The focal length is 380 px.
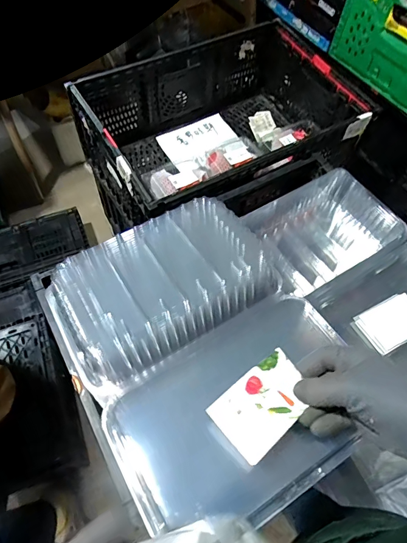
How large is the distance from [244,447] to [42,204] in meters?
1.493

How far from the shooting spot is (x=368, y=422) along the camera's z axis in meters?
0.298

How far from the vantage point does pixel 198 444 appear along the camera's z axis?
40.2 centimetres

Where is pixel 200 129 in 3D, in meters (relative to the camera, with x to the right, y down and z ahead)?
(-0.009, -0.424, 1.120)

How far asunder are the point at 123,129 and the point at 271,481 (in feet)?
3.032

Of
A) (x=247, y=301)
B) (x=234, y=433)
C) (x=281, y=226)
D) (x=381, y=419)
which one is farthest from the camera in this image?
(x=281, y=226)

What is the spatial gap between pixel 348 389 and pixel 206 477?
17.1 centimetres

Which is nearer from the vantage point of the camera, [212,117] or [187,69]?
[187,69]

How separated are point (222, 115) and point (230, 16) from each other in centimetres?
82.9

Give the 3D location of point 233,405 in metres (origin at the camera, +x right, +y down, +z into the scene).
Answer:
(0.028, 0.124, 0.347)

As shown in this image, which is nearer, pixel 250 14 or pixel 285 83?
pixel 285 83

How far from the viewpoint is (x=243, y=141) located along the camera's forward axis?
1.055 m

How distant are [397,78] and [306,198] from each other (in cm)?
60.2

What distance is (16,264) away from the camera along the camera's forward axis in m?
1.276

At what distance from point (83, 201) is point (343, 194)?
3.824 ft

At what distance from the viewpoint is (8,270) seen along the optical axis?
1.258 m

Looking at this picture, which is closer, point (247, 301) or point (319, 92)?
point (247, 301)

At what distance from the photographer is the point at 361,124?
0.863m

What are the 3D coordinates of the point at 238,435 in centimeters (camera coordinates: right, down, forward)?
(3.2, 14.7, 33.6)

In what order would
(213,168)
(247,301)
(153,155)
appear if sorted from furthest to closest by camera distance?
(153,155) > (213,168) > (247,301)

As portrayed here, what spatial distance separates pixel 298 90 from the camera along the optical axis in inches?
42.42

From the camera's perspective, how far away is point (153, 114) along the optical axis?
103.9cm

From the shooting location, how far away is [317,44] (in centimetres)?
143.7
